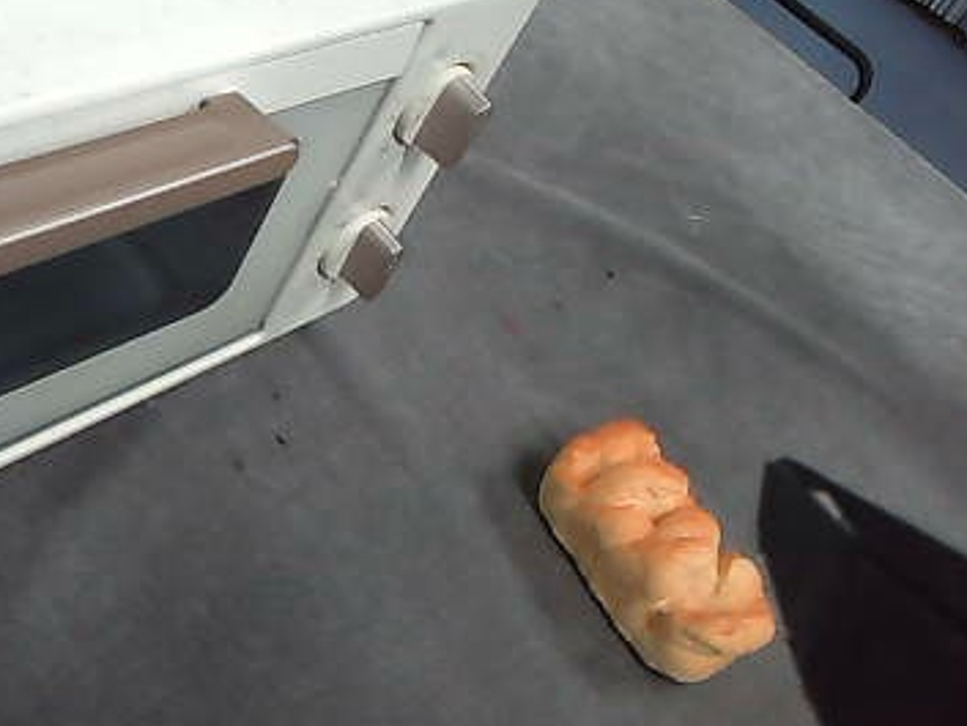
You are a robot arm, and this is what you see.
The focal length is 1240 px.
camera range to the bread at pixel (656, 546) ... 0.488 m.
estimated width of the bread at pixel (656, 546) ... 0.057 m.
